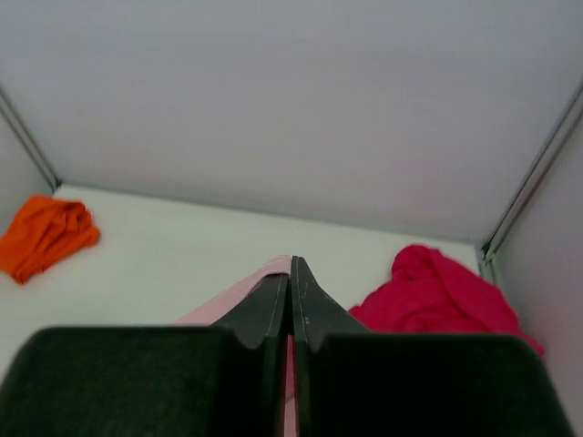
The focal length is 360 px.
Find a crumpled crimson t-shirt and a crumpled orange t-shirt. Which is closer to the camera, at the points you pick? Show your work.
Crumpled crimson t-shirt: pixel (437, 291), depth ~ 67.5 cm
Crumpled orange t-shirt: pixel (46, 235), depth ~ 78.9 cm
Compare the depths: 67.5 < 78.9
Answer: crumpled crimson t-shirt
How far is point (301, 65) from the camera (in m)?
0.638
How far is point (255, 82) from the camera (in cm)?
67.8
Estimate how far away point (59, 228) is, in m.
0.797
